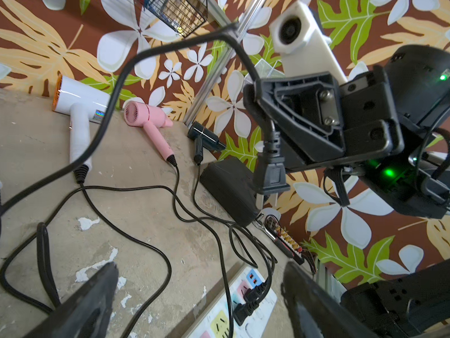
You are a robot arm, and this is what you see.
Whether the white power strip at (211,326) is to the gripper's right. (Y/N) Y
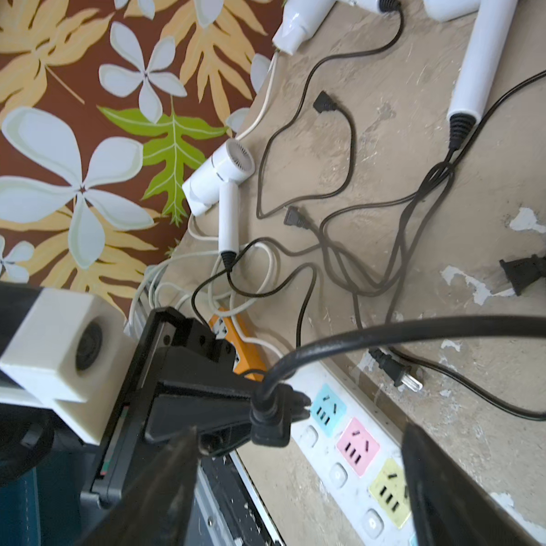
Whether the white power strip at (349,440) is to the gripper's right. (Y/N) Y
